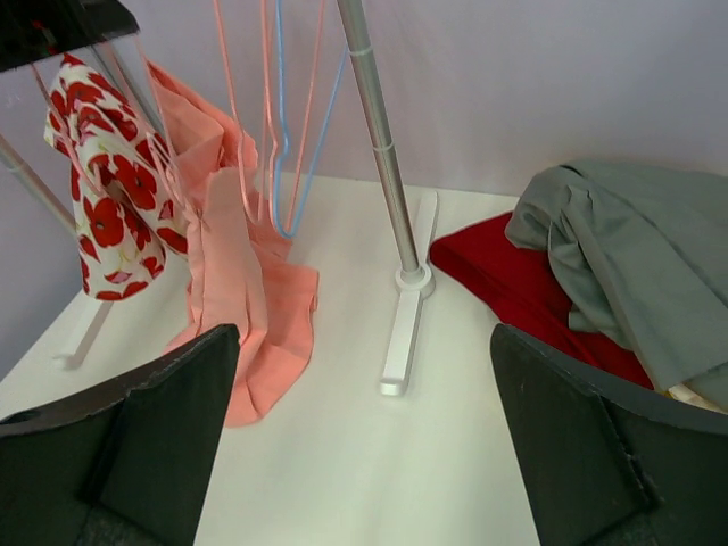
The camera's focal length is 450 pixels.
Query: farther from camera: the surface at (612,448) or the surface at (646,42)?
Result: The surface at (646,42)
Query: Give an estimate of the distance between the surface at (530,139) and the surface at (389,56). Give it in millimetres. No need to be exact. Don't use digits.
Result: Two hundred forty-one millimetres
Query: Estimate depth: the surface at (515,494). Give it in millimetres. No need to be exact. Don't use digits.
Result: Four hundred seventy-nine millimetres
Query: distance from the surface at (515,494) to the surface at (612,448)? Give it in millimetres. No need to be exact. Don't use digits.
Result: Four hundred sixty-five millimetres
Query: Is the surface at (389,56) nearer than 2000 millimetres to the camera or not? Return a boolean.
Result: True
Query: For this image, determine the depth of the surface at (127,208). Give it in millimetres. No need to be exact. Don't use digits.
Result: Four hundred seventy-eight millimetres
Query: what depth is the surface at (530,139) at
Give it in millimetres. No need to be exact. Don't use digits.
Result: Six hundred sixty-three millimetres
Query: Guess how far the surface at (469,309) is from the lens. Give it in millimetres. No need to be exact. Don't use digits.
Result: Six hundred thirty-one millimetres
